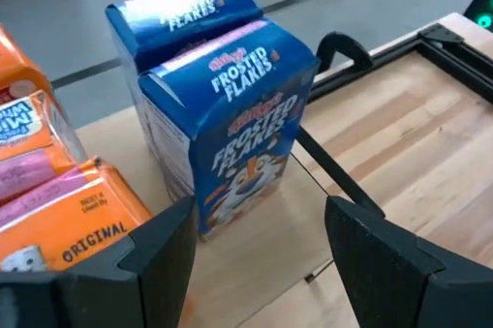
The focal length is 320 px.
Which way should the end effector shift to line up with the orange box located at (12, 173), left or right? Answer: left
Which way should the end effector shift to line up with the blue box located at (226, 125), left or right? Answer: left
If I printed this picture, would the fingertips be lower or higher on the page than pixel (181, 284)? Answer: Higher
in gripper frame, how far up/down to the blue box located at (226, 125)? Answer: Up 2.4 cm
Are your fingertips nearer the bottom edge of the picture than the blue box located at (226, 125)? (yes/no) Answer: Yes
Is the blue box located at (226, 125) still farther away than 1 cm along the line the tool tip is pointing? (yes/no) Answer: Yes
